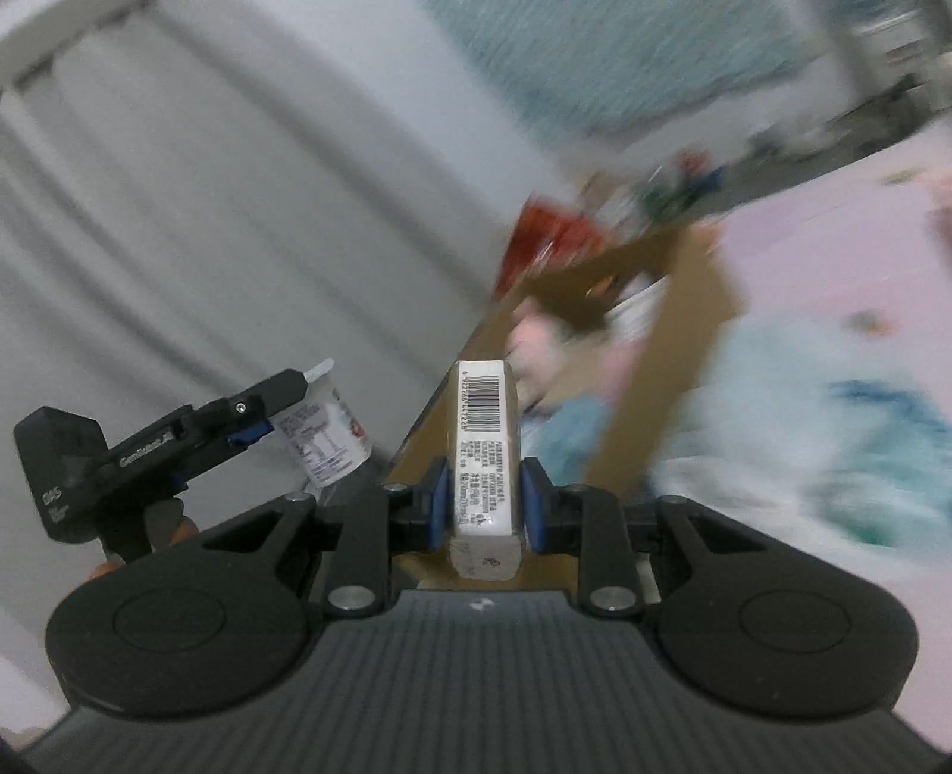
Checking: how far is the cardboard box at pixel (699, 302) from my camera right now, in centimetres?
36 centimetres, roughly.
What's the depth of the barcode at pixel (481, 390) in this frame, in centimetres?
14 centimetres from the camera.
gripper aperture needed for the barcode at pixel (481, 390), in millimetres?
Around 12 millimetres, I'd say.
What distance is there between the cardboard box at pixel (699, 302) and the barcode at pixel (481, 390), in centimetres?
Close to 30 centimetres.
